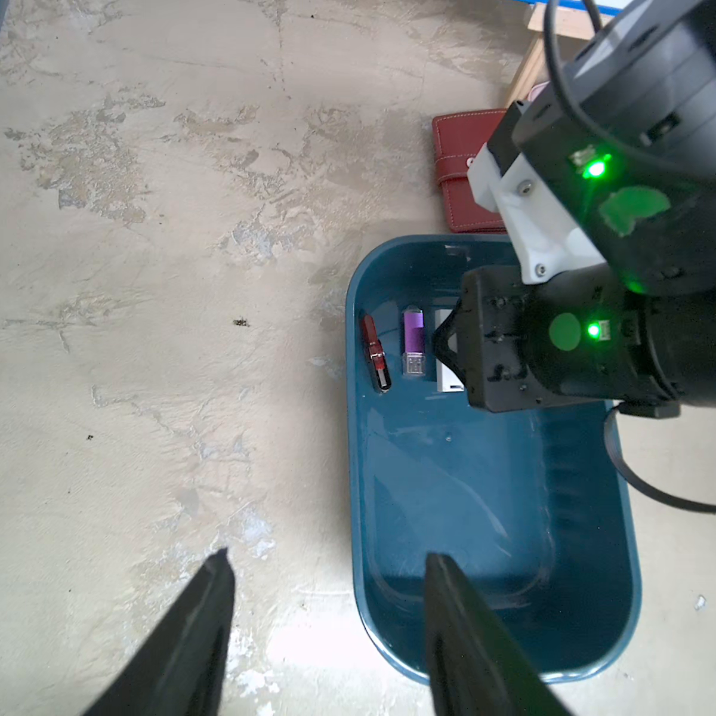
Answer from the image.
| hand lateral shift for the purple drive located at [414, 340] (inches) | right: 2.4 |
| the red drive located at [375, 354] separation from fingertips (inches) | 8.2 |
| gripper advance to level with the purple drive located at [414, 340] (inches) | 8.6 |
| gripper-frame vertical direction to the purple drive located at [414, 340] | down |
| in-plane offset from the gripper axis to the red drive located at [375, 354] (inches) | right: 1.1, down: 1.9 |
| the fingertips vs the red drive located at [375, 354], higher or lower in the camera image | lower |
